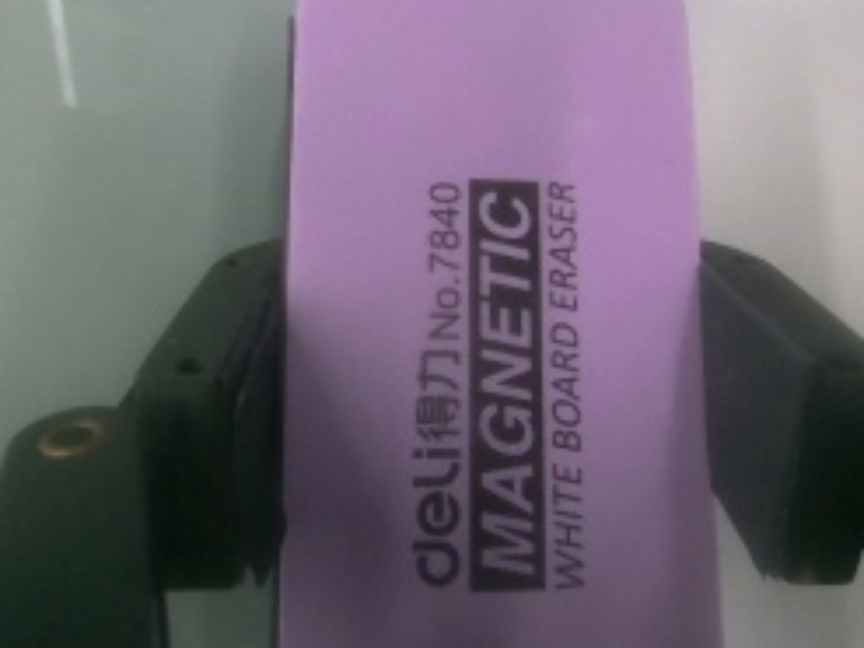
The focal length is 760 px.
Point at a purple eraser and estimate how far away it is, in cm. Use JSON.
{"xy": [498, 502], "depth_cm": 7.8}
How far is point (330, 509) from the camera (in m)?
0.076
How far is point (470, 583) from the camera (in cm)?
7.7
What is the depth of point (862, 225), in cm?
17.3
